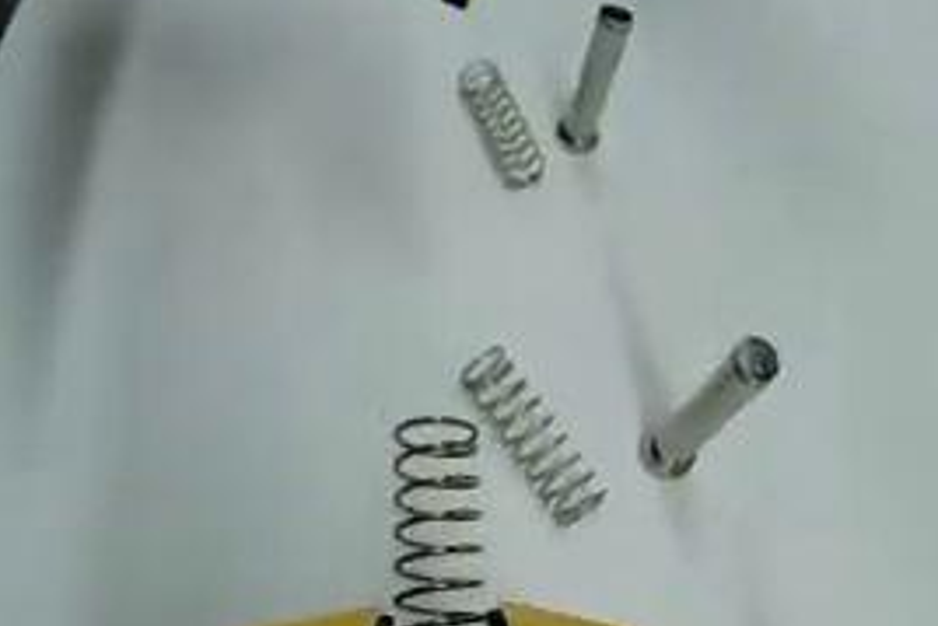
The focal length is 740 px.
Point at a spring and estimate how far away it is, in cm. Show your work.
Pixel: (561, 477)
Edges: (478, 358), (586, 514)
Apparent span = sqrt((586 - 478)^2 + (514 - 358)^2) = 190 px
True span ≈ 5.3 cm
Depth = focal length * true span / apparent span = 740 * 5.3 / 190 = 20.6 cm
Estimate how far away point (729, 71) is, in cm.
30.6
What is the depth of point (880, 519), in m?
0.19
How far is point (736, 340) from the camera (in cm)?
22.5
